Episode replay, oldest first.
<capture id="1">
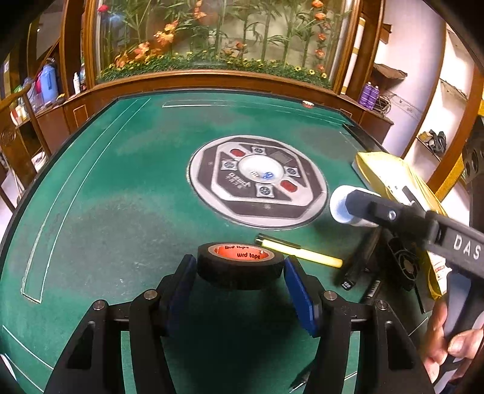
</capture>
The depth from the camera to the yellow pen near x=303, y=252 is 164 mm.
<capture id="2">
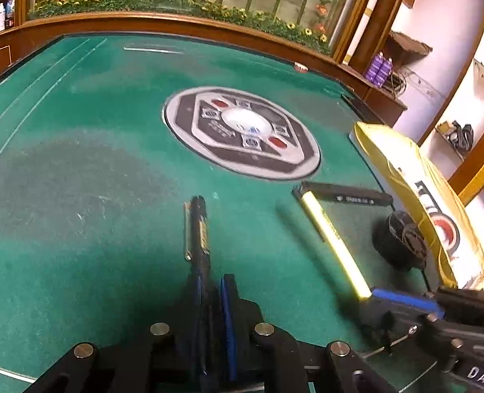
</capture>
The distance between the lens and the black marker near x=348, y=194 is 239 mm.
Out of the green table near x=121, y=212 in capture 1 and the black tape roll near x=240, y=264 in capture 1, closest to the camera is the black tape roll.
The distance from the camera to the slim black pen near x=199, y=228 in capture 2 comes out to 160 mm.
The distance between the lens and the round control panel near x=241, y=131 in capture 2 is 267 mm.
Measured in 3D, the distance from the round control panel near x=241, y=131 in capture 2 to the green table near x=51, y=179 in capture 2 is 197 mm.
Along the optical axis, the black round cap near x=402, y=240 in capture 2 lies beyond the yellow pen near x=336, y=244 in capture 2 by 48 mm.
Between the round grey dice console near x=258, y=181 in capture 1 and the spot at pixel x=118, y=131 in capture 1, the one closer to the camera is the round grey dice console near x=258, y=181 in capture 1.
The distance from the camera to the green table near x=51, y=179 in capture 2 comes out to 148 mm.
